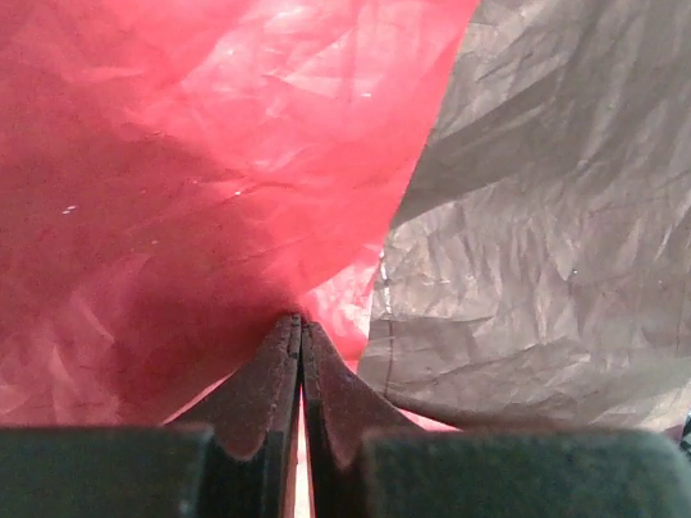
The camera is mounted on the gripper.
> How far does pixel <616, 420> lie from the point of view of this shot? Round it.
Looks like 24cm.
> Let me know the depth of pixel <362, 197>. Round it.
Somewhere near 15cm.
> Find the depth of pixel <252, 28>. Round it.
That's 11cm.
> From the camera, how far is pixel <686, 334>? Round it.
Looks like 23cm.
